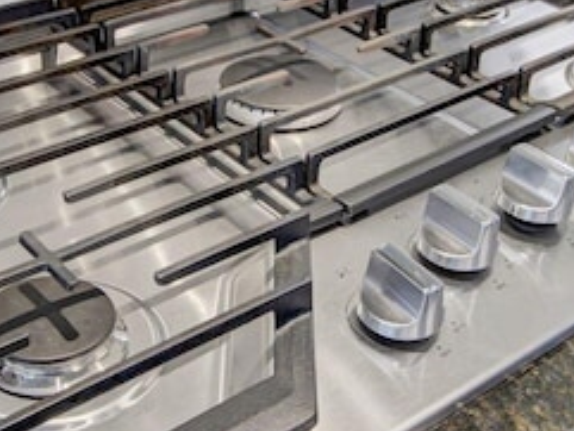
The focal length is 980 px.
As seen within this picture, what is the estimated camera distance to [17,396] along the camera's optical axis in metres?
0.57

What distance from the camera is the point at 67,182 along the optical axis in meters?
0.78

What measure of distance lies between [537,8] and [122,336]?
0.68 metres

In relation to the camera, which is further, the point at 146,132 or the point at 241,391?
the point at 146,132

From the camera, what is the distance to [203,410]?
57 cm

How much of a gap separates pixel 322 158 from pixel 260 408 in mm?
234

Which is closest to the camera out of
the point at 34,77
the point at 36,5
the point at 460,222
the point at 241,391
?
the point at 241,391

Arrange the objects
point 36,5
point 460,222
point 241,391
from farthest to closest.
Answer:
point 36,5, point 460,222, point 241,391

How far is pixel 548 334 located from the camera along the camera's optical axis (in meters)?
0.64

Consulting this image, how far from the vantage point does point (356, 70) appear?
3.01 ft

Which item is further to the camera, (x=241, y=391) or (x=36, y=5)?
(x=36, y=5)

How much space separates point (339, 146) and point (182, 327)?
0.18 metres

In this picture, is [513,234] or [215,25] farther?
[215,25]

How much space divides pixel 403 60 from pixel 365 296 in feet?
1.18

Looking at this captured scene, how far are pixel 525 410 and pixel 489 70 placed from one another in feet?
1.42

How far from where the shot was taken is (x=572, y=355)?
64 cm

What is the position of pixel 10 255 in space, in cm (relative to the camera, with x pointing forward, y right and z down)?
(70, -20, 3)

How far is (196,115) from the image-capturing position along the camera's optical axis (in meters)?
0.79

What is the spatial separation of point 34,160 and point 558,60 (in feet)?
1.46

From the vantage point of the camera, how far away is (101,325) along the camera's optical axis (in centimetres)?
59

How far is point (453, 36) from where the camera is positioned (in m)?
1.01

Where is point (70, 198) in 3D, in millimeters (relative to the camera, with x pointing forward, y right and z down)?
(658, -146, -11)

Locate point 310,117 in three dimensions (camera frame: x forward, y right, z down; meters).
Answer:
(0.84, 0.02, -0.08)
